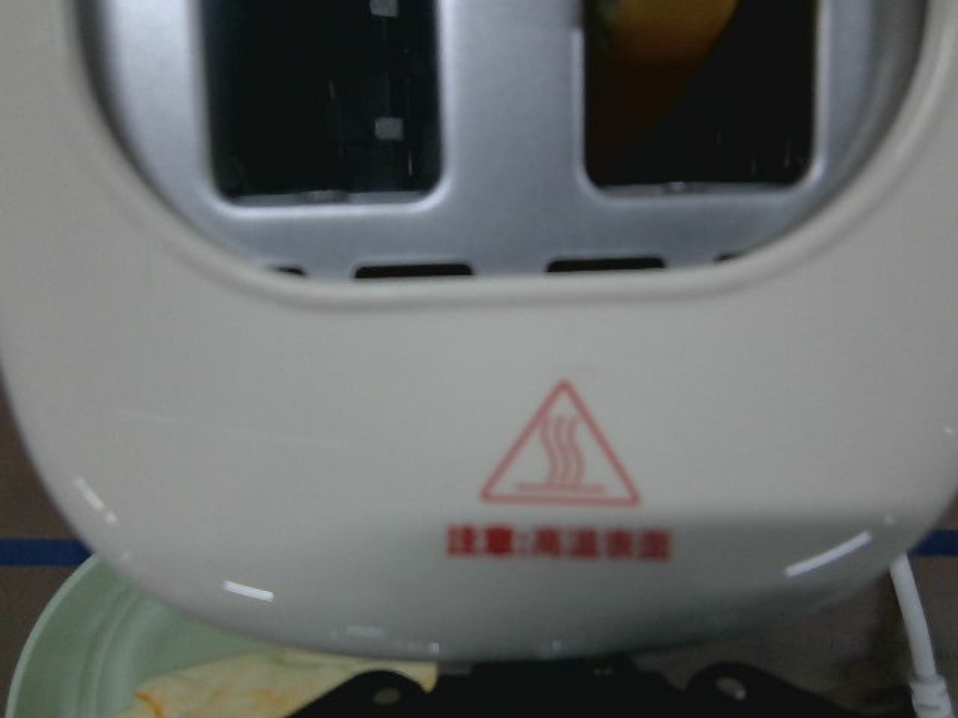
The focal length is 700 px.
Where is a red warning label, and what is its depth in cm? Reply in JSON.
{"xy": [560, 462], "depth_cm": 7.8}
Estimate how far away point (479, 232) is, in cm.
7.7
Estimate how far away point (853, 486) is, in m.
0.08
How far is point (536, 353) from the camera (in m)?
0.08
